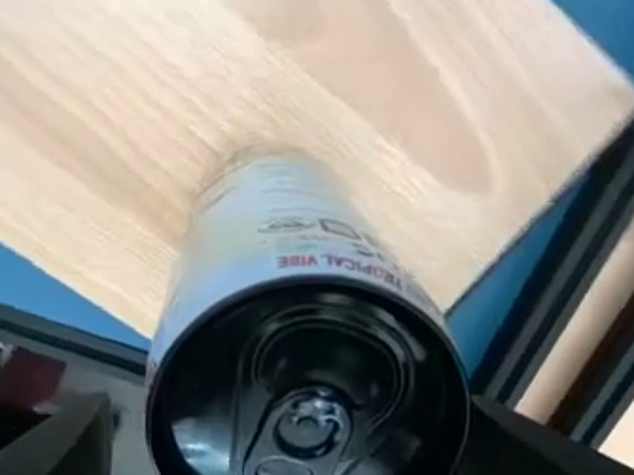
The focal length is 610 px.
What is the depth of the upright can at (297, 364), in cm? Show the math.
True size ≈ 5.2 cm
Endpoints: (160, 474), (410, 274)
Size in the image = √((410 - 160)² + (474 - 274)²) = 320 px
Depth = focal length × true size / size in the image = 610 × 5.2 / 320 = 9.9 cm
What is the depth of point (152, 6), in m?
0.213
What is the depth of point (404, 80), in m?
0.224
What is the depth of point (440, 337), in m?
0.095
